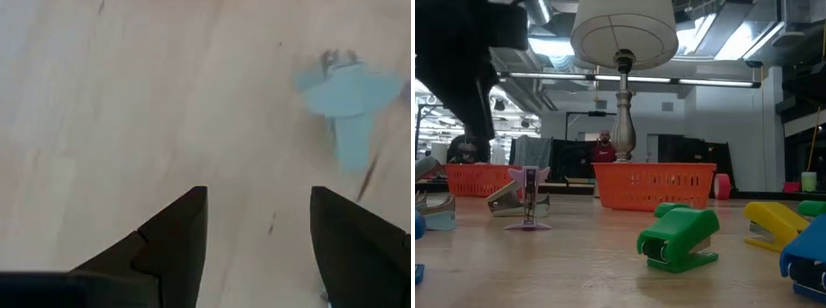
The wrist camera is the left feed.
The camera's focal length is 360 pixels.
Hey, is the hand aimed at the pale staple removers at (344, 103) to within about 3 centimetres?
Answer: No
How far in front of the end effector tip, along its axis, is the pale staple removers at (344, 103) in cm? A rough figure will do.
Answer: Approx. 4 centimetres
